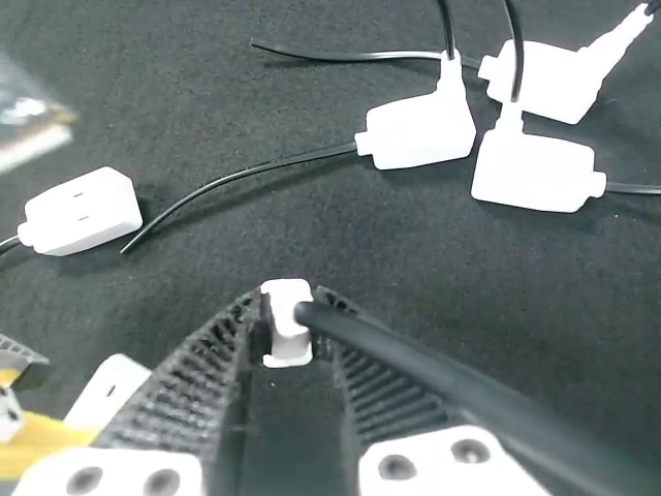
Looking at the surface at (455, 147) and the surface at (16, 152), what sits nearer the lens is the surface at (455, 147).
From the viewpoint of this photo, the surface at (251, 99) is 26.1 centimeters away.
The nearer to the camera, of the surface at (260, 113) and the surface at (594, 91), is the surface at (594, 91).
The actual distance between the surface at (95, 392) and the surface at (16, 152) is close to 15.1 centimeters.
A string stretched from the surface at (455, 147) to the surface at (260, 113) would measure 10.6 centimeters.
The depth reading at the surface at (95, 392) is 19.9 centimeters.
